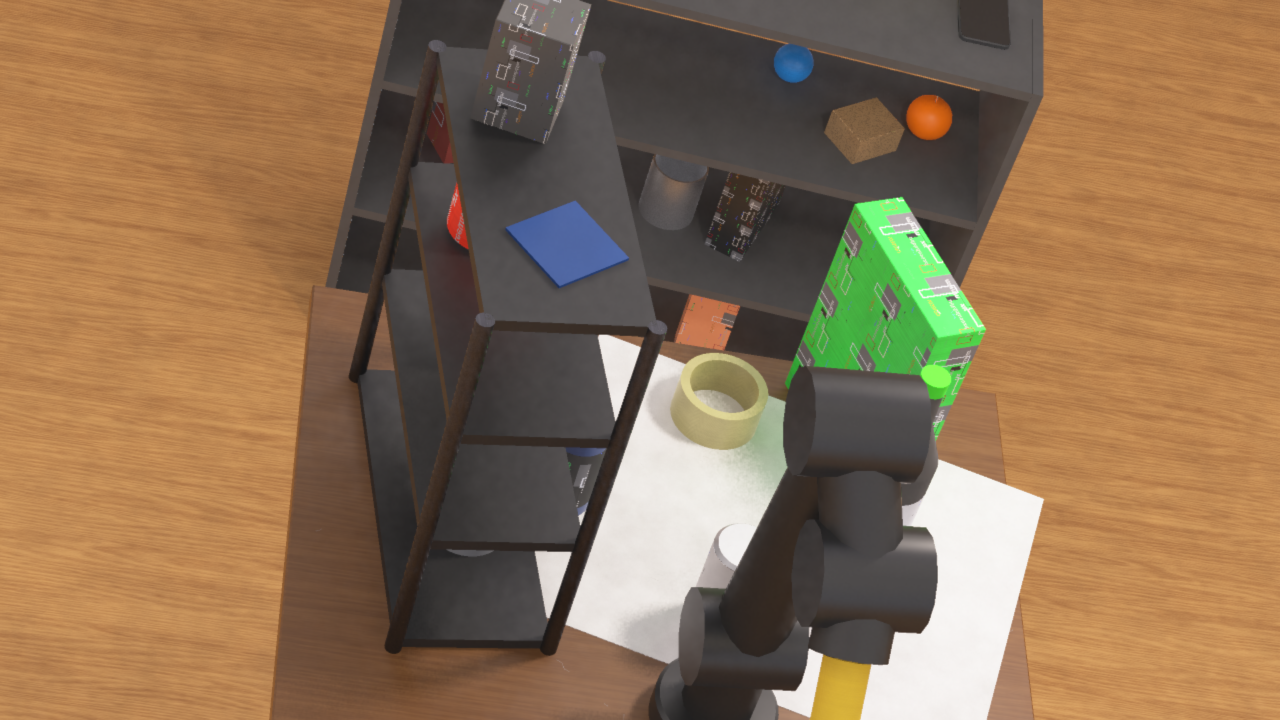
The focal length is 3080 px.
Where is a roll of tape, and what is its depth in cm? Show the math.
Pixel: (727, 382)
Edges: (677, 386), (760, 416)
Apparent size = sqrt((760 - 677)^2 + (416 - 386)^2) = 88 px
Physical size ≈ 9.3 cm
Distance = focal length * physical size / apparent size = 3080 * 9.3 / 88 = 325.5 cm
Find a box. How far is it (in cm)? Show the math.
Pixel: (529, 65)
Edges: (488, 51), (570, 74)
Apparent size = sqrt((570 - 488)^2 + (74 - 51)^2) = 85 px
Physical size ≈ 7.7 cm
Distance = focal length * physical size / apparent size = 3080 * 7.7 / 85 = 279.0 cm
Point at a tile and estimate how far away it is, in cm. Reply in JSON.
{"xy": [567, 244], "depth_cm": 275.0}
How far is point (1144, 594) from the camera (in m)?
4.596
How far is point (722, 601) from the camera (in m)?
2.873
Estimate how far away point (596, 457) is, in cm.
309.6
